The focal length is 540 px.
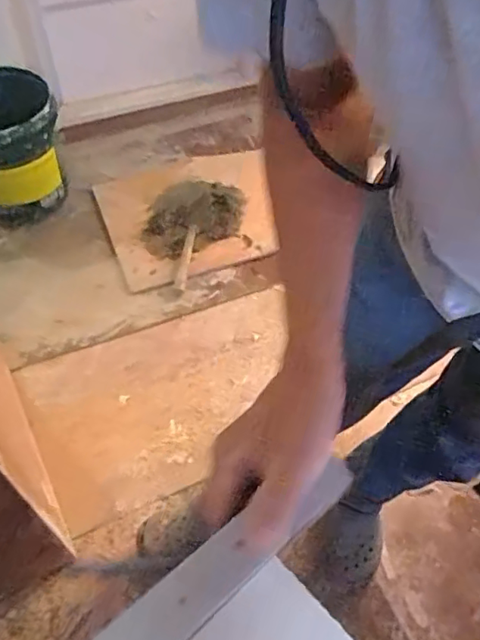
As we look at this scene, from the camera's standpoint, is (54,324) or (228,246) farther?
(228,246)

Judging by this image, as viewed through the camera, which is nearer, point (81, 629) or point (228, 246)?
point (81, 629)

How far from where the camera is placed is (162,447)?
1227 millimetres

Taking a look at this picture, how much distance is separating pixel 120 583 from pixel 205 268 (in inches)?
32.16

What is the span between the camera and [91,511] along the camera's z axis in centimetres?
111.2

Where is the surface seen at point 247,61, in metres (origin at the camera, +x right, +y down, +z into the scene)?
(0.025, -0.960, 2.078)

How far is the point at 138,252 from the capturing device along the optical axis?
5.093 feet

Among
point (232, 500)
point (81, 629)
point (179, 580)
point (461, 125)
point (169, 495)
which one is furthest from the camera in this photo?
point (169, 495)

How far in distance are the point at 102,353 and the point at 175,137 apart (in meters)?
0.880

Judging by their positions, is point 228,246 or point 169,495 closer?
point 169,495

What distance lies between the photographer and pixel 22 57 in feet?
5.064

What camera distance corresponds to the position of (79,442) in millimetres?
1197

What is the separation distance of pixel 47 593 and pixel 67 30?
1.579 m

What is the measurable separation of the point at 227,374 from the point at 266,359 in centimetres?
10.6

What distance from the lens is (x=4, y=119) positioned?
147.2 cm

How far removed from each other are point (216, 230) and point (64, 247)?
44.5 centimetres

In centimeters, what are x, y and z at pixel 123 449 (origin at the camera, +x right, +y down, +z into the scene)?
(-26.5, 29.6, 121.3)

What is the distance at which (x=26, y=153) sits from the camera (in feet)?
4.785

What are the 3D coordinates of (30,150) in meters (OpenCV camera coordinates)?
(-0.554, -0.446, 1.453)

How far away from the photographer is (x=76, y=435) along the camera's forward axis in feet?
3.967

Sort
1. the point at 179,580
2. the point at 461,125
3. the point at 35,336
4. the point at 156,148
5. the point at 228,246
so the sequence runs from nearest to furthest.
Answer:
the point at 461,125 < the point at 179,580 < the point at 35,336 < the point at 228,246 < the point at 156,148

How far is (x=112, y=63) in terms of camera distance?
1850 mm

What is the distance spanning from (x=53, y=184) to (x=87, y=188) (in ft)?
0.521
